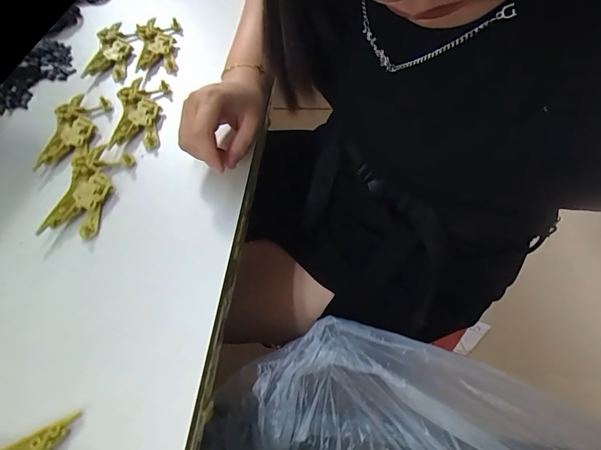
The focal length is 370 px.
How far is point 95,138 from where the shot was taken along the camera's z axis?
394mm

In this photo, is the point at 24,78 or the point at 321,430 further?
the point at 24,78

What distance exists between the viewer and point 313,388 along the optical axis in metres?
0.36

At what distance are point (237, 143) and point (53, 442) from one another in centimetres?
26.1

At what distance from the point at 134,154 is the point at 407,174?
0.29 m

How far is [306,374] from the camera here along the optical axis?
0.36m

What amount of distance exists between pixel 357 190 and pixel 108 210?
257 mm

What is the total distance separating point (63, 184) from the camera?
402 millimetres

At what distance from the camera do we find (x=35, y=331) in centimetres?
34.1

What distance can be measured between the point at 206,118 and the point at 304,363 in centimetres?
23.9

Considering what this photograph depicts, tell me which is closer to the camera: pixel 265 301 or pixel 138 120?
pixel 138 120

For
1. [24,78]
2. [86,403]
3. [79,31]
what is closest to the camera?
[86,403]

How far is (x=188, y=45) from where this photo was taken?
0.48 meters

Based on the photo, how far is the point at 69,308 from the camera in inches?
13.73

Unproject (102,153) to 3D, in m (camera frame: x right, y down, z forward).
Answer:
(-0.200, -0.072, 0.372)

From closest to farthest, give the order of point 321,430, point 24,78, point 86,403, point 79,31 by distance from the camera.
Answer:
point 321,430 → point 86,403 → point 24,78 → point 79,31

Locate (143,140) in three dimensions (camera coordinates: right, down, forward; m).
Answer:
(-0.165, -0.089, 0.387)

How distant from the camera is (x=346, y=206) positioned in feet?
1.41

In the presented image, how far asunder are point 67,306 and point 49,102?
274 mm

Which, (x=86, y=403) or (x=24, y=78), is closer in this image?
(x=86, y=403)

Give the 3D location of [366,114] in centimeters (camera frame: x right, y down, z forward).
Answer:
(6.9, -11.6, 38.6)

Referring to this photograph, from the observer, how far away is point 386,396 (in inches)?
13.72

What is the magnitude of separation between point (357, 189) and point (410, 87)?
122 mm
